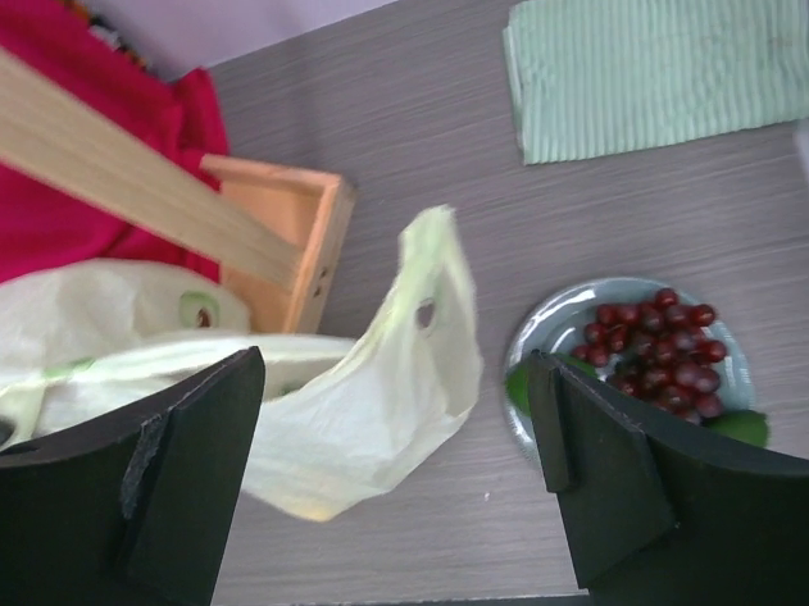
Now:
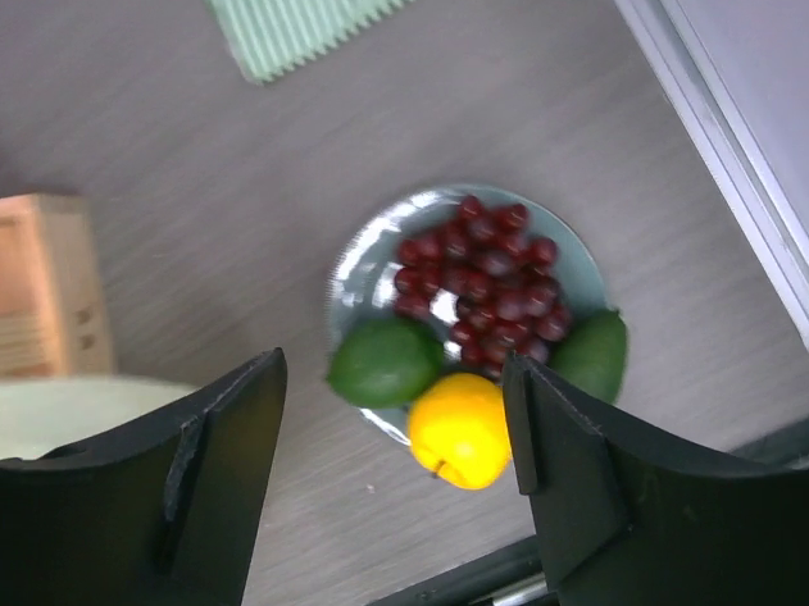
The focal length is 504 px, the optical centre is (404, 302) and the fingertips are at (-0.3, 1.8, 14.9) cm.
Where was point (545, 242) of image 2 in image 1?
[720, 344]
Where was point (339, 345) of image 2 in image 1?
[517, 363]
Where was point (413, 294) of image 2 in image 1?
[598, 345]
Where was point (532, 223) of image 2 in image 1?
[713, 327]
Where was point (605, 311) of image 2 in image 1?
[752, 412]
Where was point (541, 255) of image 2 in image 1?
[714, 352]
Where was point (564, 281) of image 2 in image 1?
[724, 380]
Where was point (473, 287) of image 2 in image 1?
[655, 353]
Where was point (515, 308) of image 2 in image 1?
[689, 376]
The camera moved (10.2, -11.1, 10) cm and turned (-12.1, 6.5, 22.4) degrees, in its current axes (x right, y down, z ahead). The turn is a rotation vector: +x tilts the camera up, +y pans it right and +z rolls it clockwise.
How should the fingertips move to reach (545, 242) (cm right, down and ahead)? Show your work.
In image 1: (720, 344)
Lens distortion: small
Corrected for the turn = (720, 344) rotated by (12.1, -6.5, -22.4) degrees = (626, 131)
Parallax in y = 131 - 242 = -111 px
Pixels from centre = 131 - 302 = -171 px
Depth = (focal length * move down - pixels from centre * move ahead) / parallax = (504 * (-11.1) - (-171) * 10) / (-111) = (-5594.4 - (-1710)) / (-111) = -3884.4 / (-111) = 35.0 cm
Right of the camera = (x - centre x) * depth / focal length = (545 - 404) * 35.0 / 504 = 9.8 cm
Down from the camera = (y - centre y) * depth / focal length = (242 - 302) * 35.0 / 504 = -4.2 cm
From the fingertips = (right, down, depth) - fingertips = (9.8, -4.2, 35.0) - (-0.3, 1.8, 14.9) = (10.1, -6.0, 20.1) cm
Would closing now pinch that exact spot? no
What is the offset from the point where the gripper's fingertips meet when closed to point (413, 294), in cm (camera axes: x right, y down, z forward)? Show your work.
In image 1: (598, 345)
Lens distortion: small
Corrected for the turn = (598, 345) rotated by (12.1, -6.5, -22.4) degrees = (520, 176)
Parallax in y = 176 - 294 = -118 px
Pixels from centre = 176 - 302 = -126 px
Depth = (focal length * move down - pixels from centre * move ahead) / parallax = (504 * (-11.1) - (-126) * 10) / (-118) = (-5594.4 - (-1260)) / (-118) = -4334.4 / (-118) = 36.7 cm
Right of the camera = (x - centre x) * depth / focal length = (413 - 404) * 36.7 / 504 = 0.7 cm
Down from the camera = (y - centre y) * depth / focal length = (294 - 302) * 36.7 / 504 = -0.6 cm
From the fingertips = (right, down, depth) - fingertips = (0.7, -0.6, 36.7) - (-0.3, 1.8, 14.9) = (1.0, -2.4, 21.8) cm
Would closing now pinch that exact spot? no
